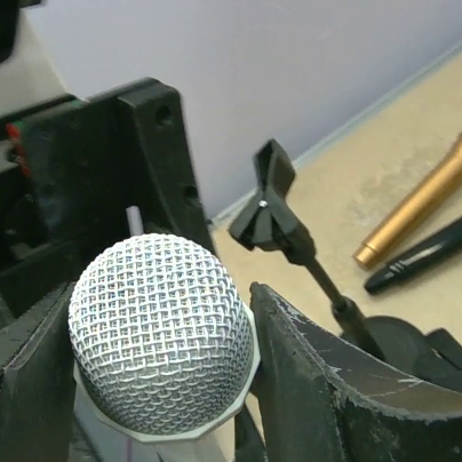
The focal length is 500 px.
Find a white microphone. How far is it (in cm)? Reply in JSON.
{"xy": [161, 319], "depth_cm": 11.4}
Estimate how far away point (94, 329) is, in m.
0.117
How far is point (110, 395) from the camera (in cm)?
11.6
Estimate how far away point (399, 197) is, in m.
0.650
